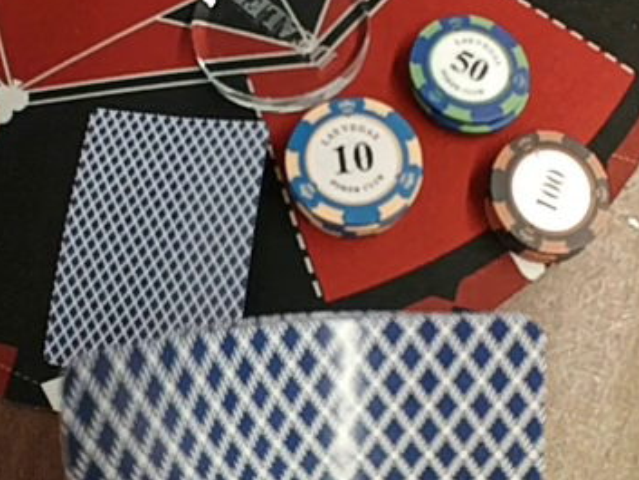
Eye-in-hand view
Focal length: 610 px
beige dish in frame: 0
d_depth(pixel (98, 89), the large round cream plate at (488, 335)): not visible
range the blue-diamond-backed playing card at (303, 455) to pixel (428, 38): 16 cm
